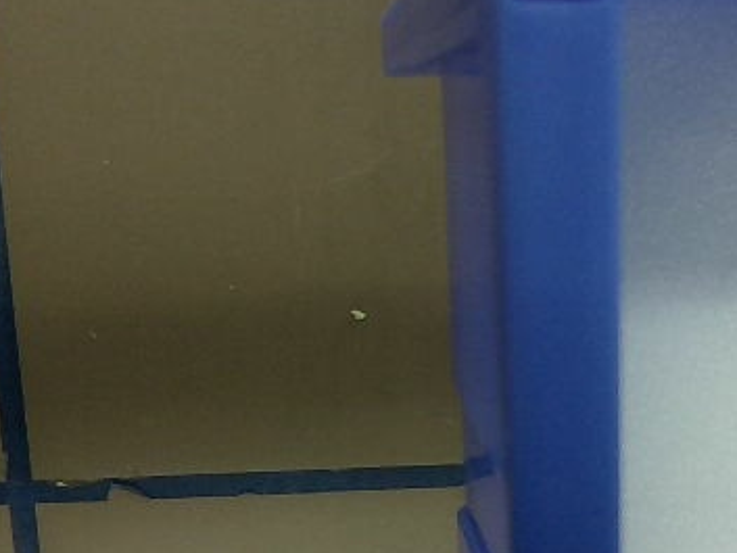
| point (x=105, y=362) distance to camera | 0.400 m |
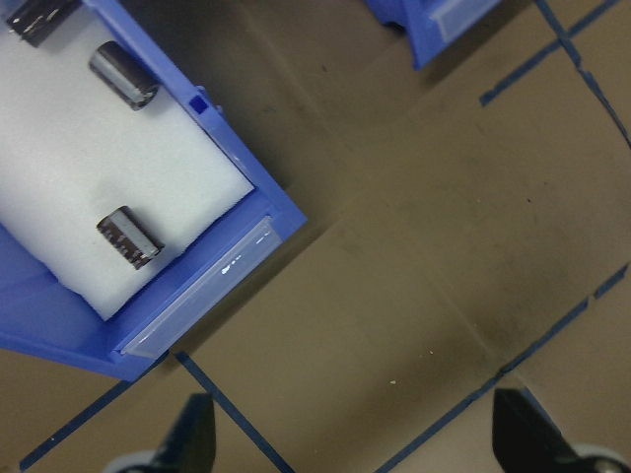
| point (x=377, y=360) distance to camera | 0.454 m |
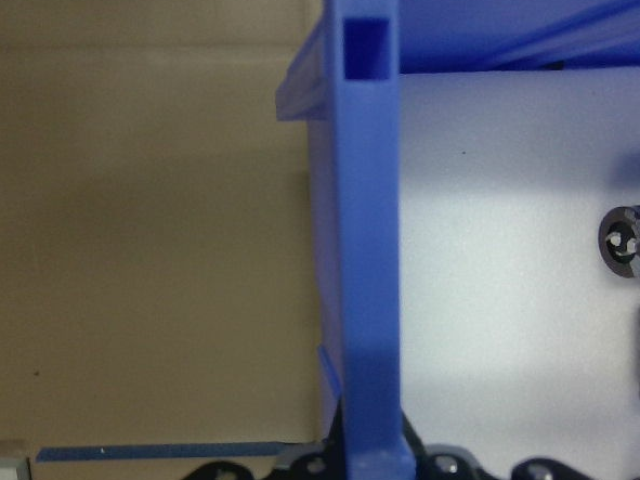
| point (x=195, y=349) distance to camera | 0.312 m |
